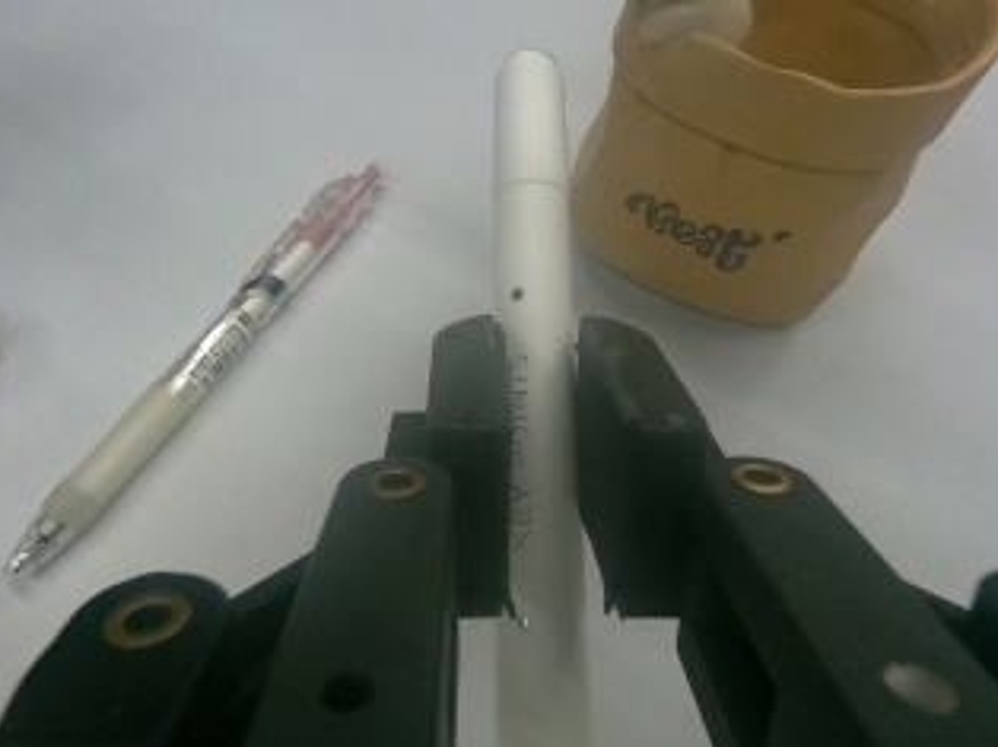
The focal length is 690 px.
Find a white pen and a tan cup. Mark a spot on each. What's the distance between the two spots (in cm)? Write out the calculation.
White pen: at (74, 503), depth ≈ 16.0 cm
Tan cup: at (748, 150), depth ≈ 14.4 cm
Gap across the image ≈ 16.9 cm
Depth gap = 16.0 - 14.4 = 1.6 cm
Straight-line distance = sqrt(gap across the image^2 + depth gap^2) = sqrt(16.9^2 + 1.6^2) = 17.0 cm
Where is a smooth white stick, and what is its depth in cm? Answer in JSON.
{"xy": [541, 646], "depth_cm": 8.4}
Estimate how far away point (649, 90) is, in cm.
14.9
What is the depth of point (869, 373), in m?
0.186
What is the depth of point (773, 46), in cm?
18.5
